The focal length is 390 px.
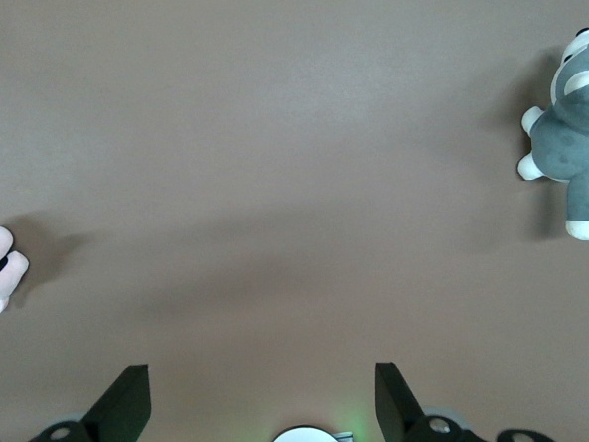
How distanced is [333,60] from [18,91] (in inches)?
19.69

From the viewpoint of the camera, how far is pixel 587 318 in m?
0.67

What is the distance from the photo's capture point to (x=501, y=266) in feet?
2.14

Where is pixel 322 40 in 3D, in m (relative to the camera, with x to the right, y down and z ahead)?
(0.042, -0.272, 0.583)

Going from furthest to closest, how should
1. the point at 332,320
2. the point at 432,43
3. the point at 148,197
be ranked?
the point at 332,320
the point at 148,197
the point at 432,43

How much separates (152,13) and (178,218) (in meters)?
0.32

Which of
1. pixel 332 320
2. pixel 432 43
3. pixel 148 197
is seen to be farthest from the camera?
pixel 332 320

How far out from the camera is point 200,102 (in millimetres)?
604

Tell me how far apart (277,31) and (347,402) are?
2.134ft

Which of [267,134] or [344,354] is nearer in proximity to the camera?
[267,134]

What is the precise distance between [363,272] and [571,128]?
35.9cm

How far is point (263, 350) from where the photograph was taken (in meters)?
0.69

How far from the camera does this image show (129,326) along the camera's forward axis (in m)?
0.69

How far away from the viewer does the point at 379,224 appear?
2.100 feet

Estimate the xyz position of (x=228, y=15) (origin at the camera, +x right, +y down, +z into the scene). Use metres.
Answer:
(-0.098, -0.308, 0.578)

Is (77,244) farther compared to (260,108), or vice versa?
(77,244)

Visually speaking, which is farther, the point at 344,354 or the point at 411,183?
the point at 344,354

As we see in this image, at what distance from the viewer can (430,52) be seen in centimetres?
58.4

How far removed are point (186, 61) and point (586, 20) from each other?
59.6cm

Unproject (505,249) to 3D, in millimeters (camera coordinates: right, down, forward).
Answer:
(353, 48, 646)

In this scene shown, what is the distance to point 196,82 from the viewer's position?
23.54 inches

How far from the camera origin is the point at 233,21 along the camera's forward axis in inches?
22.80

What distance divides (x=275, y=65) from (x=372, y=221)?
0.29 meters
